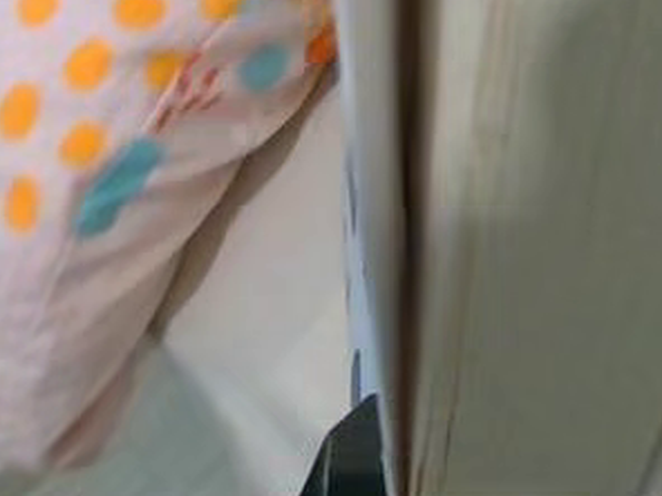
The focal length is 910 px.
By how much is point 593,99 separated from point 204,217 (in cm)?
28.1

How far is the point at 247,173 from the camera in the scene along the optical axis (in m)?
0.330

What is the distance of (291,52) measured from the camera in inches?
12.57

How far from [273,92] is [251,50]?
0.018 meters

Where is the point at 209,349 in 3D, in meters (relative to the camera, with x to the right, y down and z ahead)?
(-0.041, 0.035, 0.309)

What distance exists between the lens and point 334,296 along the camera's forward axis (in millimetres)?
271

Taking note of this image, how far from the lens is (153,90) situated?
0.297m

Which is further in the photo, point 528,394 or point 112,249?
point 112,249

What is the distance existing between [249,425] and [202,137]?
0.097m

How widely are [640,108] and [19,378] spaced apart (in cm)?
28.5

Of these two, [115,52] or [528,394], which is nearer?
[528,394]

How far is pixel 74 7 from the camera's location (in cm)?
29.5

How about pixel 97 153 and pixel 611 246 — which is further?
pixel 97 153

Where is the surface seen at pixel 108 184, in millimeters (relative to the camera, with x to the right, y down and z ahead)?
(-70, -20, 297)

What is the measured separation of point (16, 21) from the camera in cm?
29.8

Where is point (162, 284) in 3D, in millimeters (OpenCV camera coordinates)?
(-59, 13, 325)

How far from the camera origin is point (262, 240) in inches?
11.98

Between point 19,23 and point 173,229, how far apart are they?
8.1cm

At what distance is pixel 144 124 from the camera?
0.977ft

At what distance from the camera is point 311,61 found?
1.086ft
